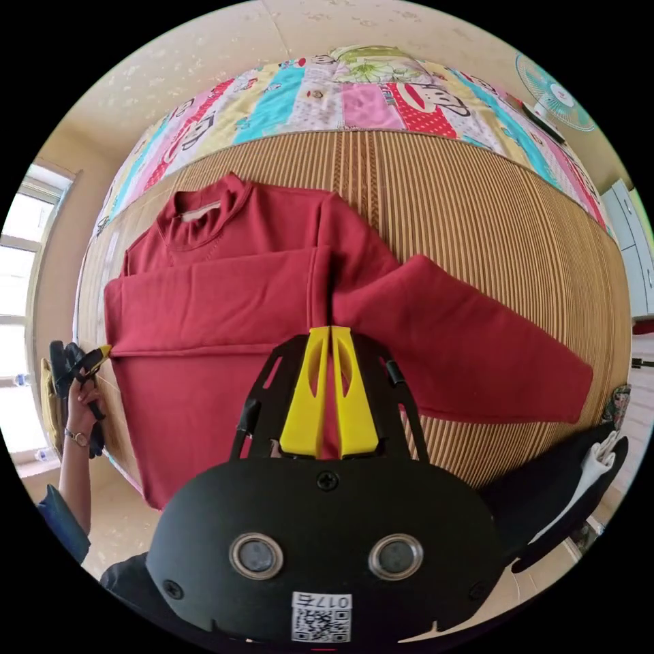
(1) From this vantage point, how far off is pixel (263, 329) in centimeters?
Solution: ~18.5 centimeters
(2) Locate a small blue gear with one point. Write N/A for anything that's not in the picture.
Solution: N/A
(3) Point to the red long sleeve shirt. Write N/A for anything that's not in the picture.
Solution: (225, 286)
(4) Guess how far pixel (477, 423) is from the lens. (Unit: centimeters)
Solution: ~15.0 centimeters
